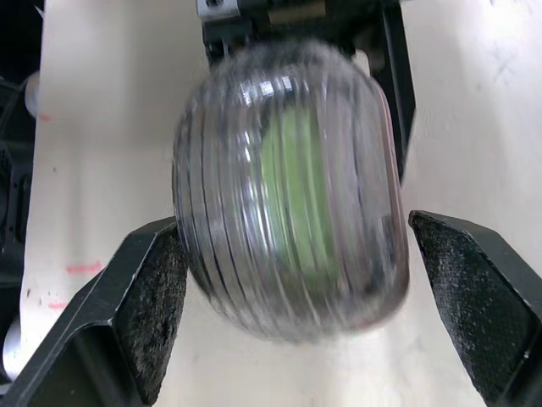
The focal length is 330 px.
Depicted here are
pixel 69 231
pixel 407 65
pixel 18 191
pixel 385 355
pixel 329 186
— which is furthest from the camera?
pixel 18 191

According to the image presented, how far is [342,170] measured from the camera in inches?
2.90

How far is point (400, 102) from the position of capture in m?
0.111

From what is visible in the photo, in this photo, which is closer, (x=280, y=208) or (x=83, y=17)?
(x=280, y=208)

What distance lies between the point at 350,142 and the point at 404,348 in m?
0.116

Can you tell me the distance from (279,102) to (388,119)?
0.029 meters

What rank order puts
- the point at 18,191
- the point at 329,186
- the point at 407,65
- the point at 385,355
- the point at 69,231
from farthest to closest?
the point at 18,191 > the point at 69,231 > the point at 385,355 > the point at 407,65 > the point at 329,186

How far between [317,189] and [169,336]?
49 mm

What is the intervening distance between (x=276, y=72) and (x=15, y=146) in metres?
0.311

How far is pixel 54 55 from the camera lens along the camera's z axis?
7.98 inches

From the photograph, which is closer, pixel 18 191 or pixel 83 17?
pixel 83 17

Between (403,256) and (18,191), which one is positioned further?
(18,191)

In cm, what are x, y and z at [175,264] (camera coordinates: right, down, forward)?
(-2.4, 1.5, 8.3)

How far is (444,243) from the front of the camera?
8.1 cm

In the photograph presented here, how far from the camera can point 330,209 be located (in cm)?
7.3

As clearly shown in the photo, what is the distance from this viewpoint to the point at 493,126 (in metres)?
0.158

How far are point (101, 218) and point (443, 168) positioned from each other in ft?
0.590

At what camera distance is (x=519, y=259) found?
0.213 ft

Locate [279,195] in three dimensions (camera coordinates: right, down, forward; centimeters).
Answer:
(0.2, -0.2, 7.3)

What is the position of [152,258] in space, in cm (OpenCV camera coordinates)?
(-2.6, 1.2, 7.2)

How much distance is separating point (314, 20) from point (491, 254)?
0.091 meters

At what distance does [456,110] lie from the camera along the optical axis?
6.36 inches

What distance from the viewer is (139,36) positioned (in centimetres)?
19.4
